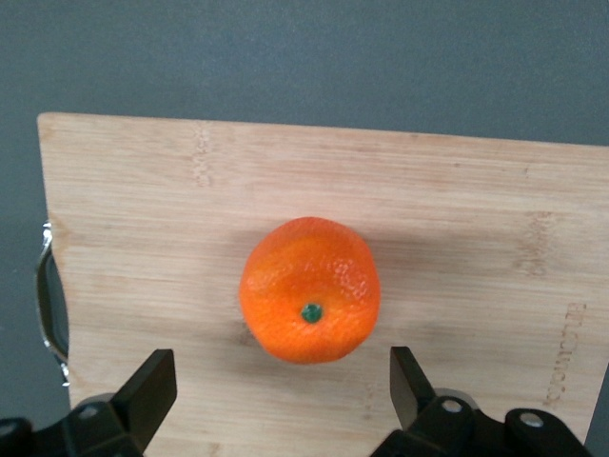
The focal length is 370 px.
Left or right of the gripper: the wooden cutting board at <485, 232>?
right
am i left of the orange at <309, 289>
yes
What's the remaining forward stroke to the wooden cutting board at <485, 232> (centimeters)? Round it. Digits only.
4
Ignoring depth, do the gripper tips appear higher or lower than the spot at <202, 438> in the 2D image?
higher
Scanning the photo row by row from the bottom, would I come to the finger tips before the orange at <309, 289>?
yes
